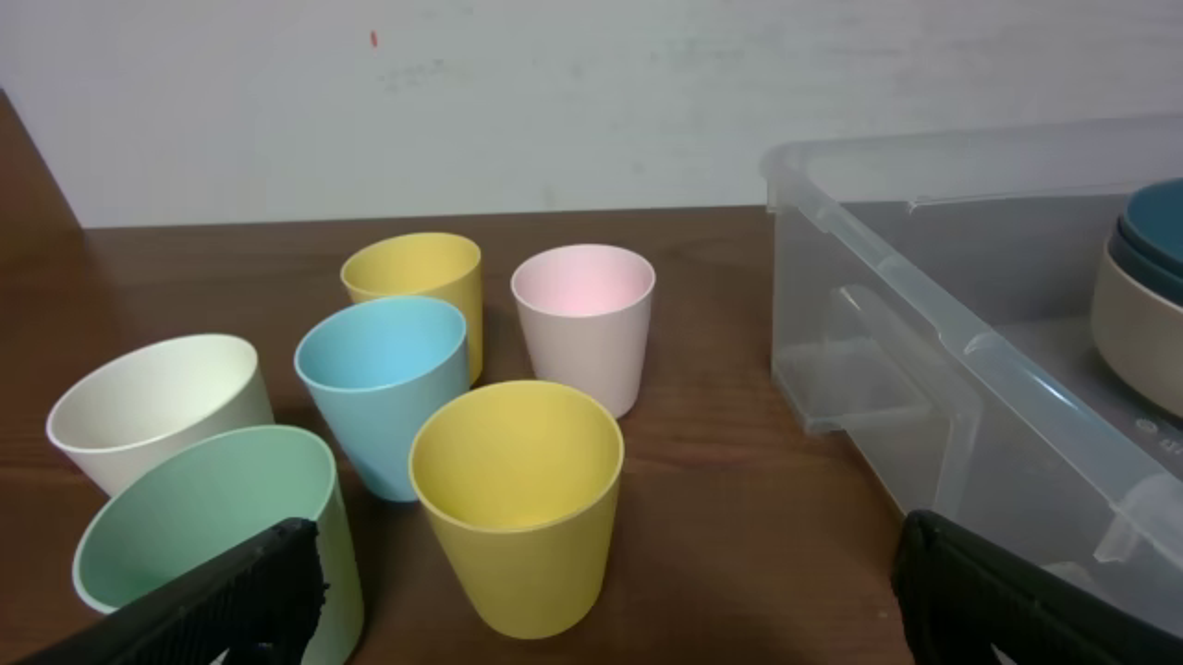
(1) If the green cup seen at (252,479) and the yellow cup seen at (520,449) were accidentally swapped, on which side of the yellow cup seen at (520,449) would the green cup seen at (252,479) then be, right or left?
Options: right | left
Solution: right
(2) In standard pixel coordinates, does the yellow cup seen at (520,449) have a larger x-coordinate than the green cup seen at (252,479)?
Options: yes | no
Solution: yes
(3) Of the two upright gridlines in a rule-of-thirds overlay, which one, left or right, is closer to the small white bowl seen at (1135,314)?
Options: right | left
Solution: right
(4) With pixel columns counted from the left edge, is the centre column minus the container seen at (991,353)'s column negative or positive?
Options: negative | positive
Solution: negative
